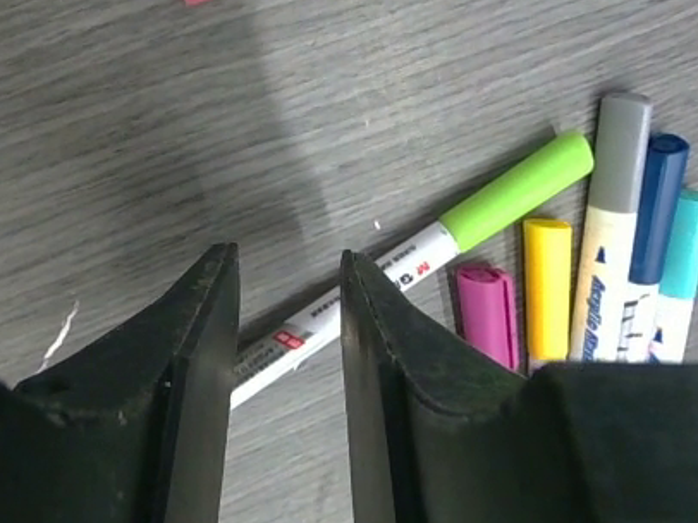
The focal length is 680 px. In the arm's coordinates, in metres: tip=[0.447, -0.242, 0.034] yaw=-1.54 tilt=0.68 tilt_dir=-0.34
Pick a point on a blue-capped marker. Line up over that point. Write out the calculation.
Blue-capped marker: pixel (667, 153)
Where the gripper would land: (268, 237)
Gap right in the image ≈ 0.106 m
Gap up in the image ≈ 0.018 m
Image right, in the arm's axes = (cos(yaw), sin(yaw)) = (cos(-1.54), sin(-1.54)) = (0.031, -1.000)
Image up, in the arm's axes = (-sin(yaw), cos(yaw)) = (1.000, 0.031)
Move = gap right × image right + gap up × image up = 0.106 × (0.031, -1.000) + 0.018 × (1.000, 0.031) = (0.021, -0.105) m
New position = tip + move = (0.447, -0.242) + (0.021, -0.105) = (0.468, -0.347) m
Length of the move = √(0.021² + (-0.105)²) = 0.107 m
Already lined up (within 0.02 m)? 0.107 ≥ 0.02, so no
